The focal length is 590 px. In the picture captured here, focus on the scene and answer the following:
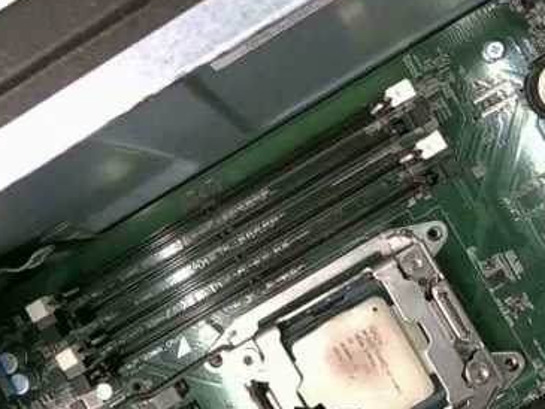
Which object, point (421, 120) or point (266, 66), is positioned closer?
point (266, 66)

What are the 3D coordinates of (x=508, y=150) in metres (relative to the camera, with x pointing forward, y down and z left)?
(0.212, -0.020, -0.086)

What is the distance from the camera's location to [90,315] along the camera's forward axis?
0.221 m

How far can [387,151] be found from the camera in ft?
0.695

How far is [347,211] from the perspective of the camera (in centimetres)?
21.6

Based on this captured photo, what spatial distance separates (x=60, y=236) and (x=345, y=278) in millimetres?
105

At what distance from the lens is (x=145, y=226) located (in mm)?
223

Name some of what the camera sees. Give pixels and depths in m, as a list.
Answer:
- cpu [363,361]: 0.210 m

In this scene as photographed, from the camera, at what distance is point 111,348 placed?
0.224 meters

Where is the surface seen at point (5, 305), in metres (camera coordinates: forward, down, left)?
(0.230, 0.039, 0.103)

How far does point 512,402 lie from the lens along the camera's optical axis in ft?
0.701

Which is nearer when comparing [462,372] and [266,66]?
[266,66]

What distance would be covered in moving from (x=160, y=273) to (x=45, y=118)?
15.4 cm

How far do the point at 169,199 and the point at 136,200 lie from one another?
0.040ft

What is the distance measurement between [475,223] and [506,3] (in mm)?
81

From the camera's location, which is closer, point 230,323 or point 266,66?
point 266,66

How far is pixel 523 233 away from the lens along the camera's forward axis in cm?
21.2

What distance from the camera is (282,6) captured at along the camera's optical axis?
71 mm
